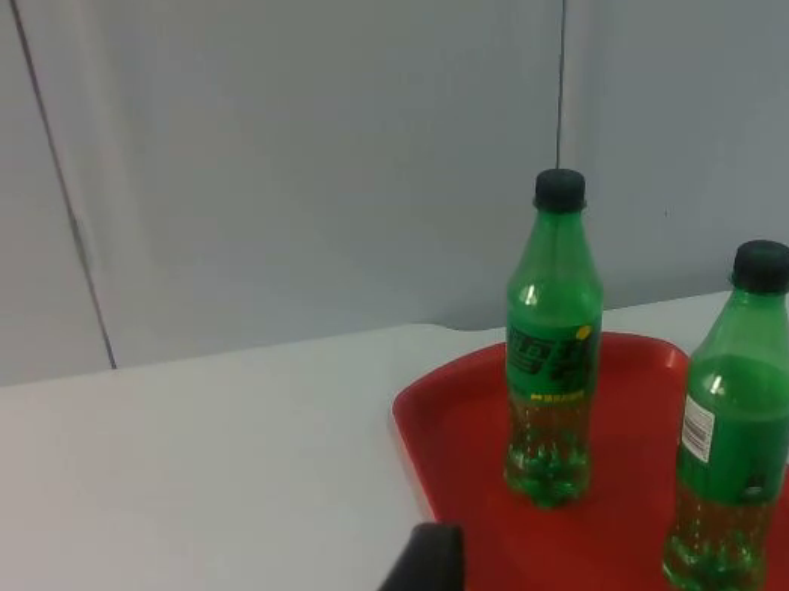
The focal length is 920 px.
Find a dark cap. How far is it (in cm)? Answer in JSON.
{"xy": [762, 261], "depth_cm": 45.4}
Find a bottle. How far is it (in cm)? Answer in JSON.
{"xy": [746, 382], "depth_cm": 47.9}
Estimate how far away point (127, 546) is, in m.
0.62
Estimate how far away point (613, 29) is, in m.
0.75
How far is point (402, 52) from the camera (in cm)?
70.8
